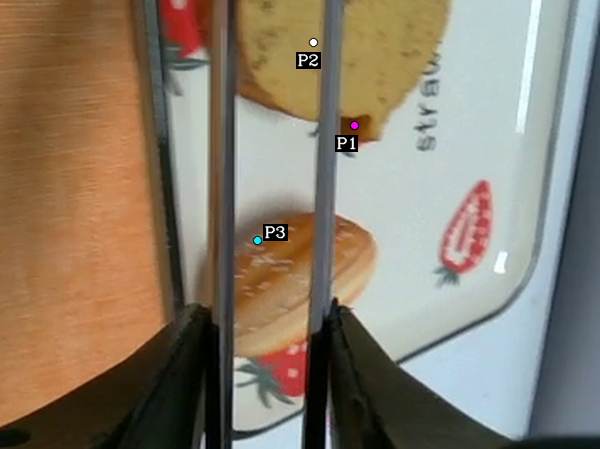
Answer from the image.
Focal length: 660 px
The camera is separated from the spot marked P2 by 0.264 m.
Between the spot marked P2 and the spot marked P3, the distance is 0.086 m.
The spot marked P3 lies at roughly 0.287 m from the camera.
